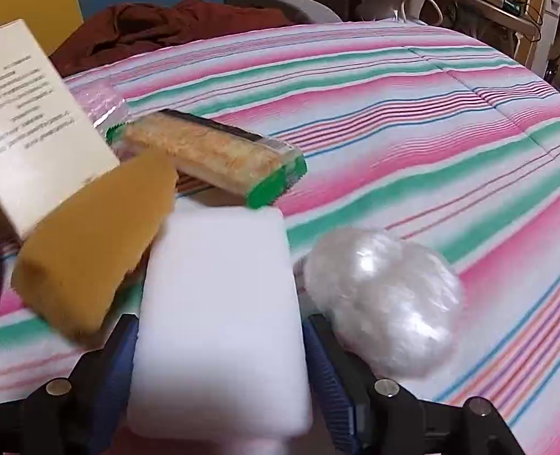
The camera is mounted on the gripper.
Tell me the distance between the camera and the white foam block at (222, 319). Measure in centimetres. Leave out the unit. Answer: 10.7
Given the striped tablecloth at (477, 153) and the point at (66, 226), return the one farther from the camera. Answer: striped tablecloth at (477, 153)
From this vantage point, how far off is the point at (219, 453)? Measure in centimetres. Leave out the unit. Answer: 9.5
